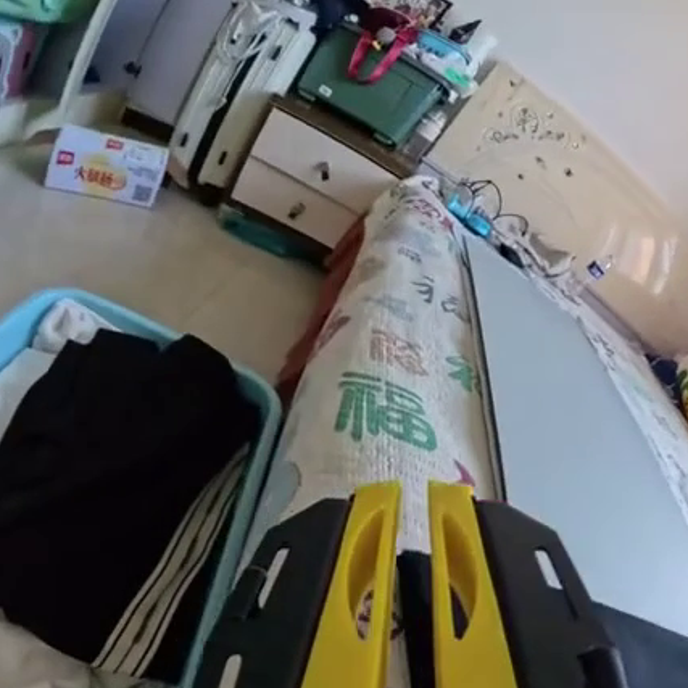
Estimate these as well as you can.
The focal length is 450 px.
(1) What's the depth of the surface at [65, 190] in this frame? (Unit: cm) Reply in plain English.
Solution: Along the camera's viewing axis, the surface at [65, 190] is 137.8 cm out.
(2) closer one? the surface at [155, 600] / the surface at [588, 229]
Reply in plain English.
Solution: Comparing how far the surface at [155, 600] and the surface at [588, 229] are from the camera, the nearer is the surface at [155, 600].
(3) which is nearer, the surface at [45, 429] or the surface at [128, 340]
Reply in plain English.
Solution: Weighing the surface at [45, 429] against the surface at [128, 340] for camera distance, the nearer is the surface at [45, 429].
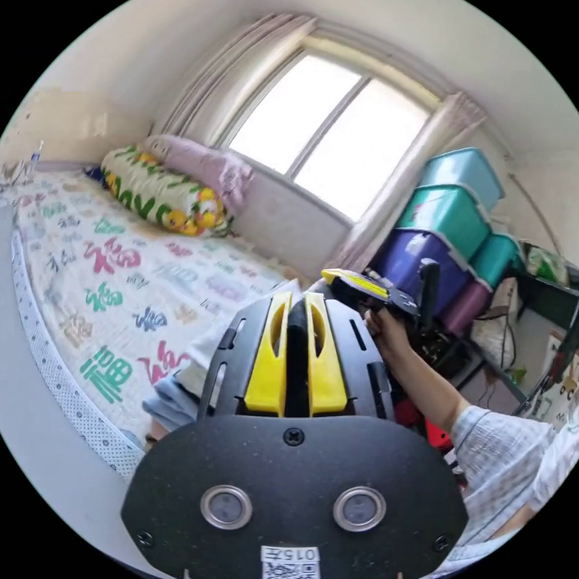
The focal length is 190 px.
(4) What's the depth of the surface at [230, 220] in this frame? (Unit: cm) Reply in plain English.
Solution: Along the camera's viewing axis, the surface at [230, 220] is 128.8 cm out.
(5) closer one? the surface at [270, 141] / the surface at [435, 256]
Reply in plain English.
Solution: Comparing how far the surface at [270, 141] and the surface at [435, 256] are from the camera, the nearer is the surface at [435, 256].
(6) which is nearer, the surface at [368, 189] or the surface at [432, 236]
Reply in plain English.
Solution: Weighing the surface at [368, 189] against the surface at [432, 236] for camera distance, the nearer is the surface at [432, 236].
